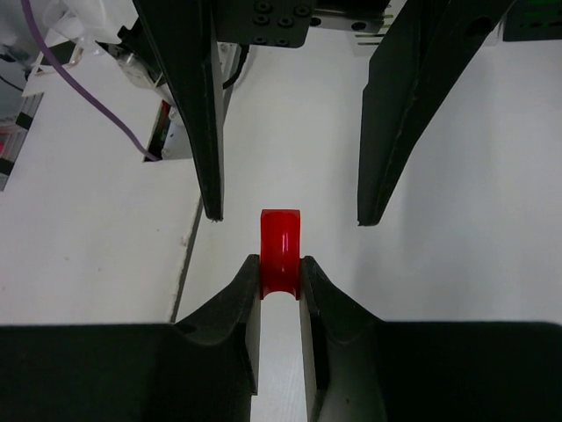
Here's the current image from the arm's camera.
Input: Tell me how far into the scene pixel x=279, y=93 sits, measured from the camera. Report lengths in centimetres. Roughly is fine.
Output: About 48 cm
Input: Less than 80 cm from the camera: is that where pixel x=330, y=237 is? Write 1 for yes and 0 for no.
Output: 1
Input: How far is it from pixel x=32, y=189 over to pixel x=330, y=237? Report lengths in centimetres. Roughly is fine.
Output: About 61 cm
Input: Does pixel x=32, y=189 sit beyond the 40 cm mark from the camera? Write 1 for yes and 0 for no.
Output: 1
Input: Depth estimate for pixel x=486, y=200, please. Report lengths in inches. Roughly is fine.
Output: About 13 in
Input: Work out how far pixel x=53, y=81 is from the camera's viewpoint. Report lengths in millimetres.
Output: About 772 mm
